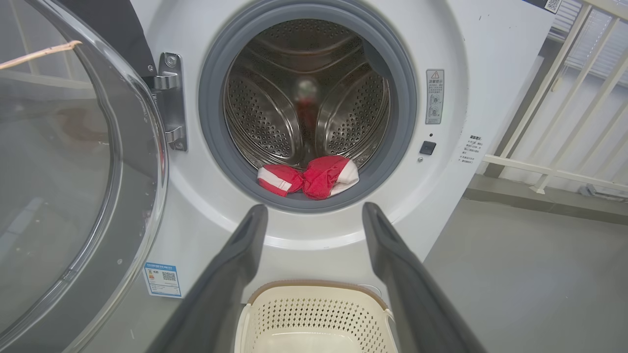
The span of the cloth at 330,174 from edge to edge is 4.4 in.
In this photo, of the cloth at 330,174 and the metal hinge, the more distant one is the cloth.
In camera coordinates, the basket at 304,316 has a depth of 22.1 in.
